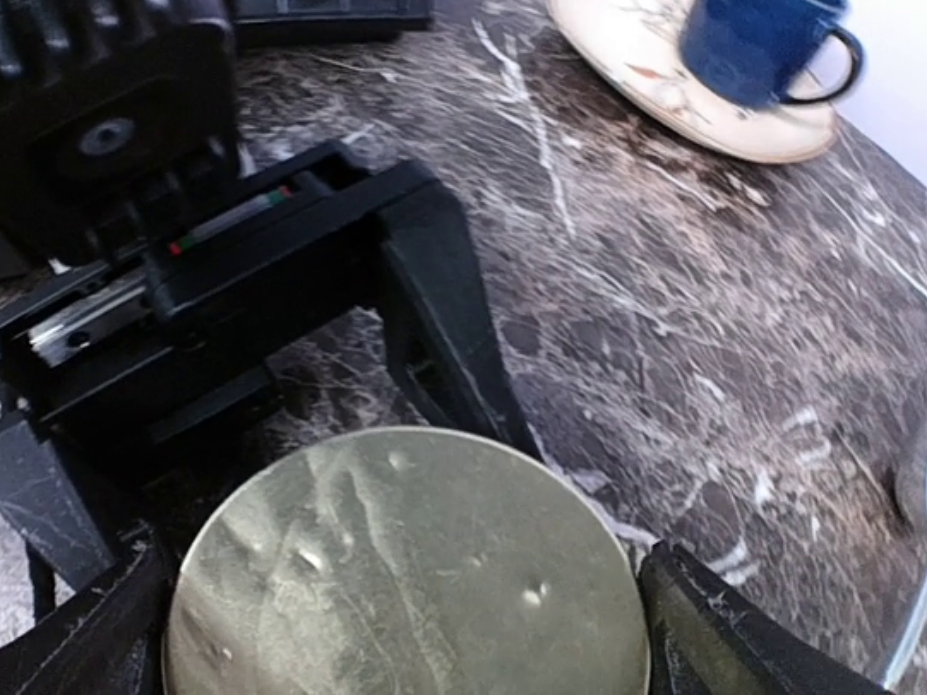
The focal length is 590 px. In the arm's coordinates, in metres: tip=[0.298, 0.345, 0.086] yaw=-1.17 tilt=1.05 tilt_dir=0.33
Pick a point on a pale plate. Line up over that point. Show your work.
Pale plate: at (617, 11)
Where the gripper would land: (403, 582)
Error right in the image ≈ 0.154 m
Error up in the image ≈ 0.337 m
Image right, in the arm's axes = (cos(yaw), sin(yaw)) = (cos(-1.17), sin(-1.17)) = (0.390, -0.921)
Image up, in the arm's axes = (-sin(yaw), cos(yaw)) = (0.921, 0.390)
Move = error right · image right + error up · image up = 0.154 · (0.390, -0.921) + 0.337 · (0.921, 0.390) = (0.370, -0.010) m
New position = tip + move = (0.298, 0.345) + (0.370, -0.010) = (0.668, 0.335) m
Length of the move = √(0.370² + (-0.010)²) = 0.370 m
Lined up already (within 0.02 m)? 0.370 ≥ 0.02, so no
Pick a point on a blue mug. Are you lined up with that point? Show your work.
Blue mug: at (763, 14)
Where the gripper would land: (403, 582)
Error right in the image ≈ 0.194 m
Error up in the image ≈ 0.249 m
Image right, in the arm's axes = (cos(yaw), sin(yaw)) = (cos(-1.17), sin(-1.17)) = (0.390, -0.921)
Image up, in the arm's axes = (-sin(yaw), cos(yaw)) = (0.921, 0.390)
Move = error right · image right + error up · image up = 0.194 · (0.390, -0.921) + 0.249 · (0.921, 0.390) = (0.305, -0.082) m
New position = tip + move = (0.298, 0.345) + (0.305, -0.082) = (0.603, 0.263) m
Length of the move = √(0.305² + (-0.082)²) = 0.316 m
Lined up (within 0.02 m)? 0.316 ≥ 0.02, so no
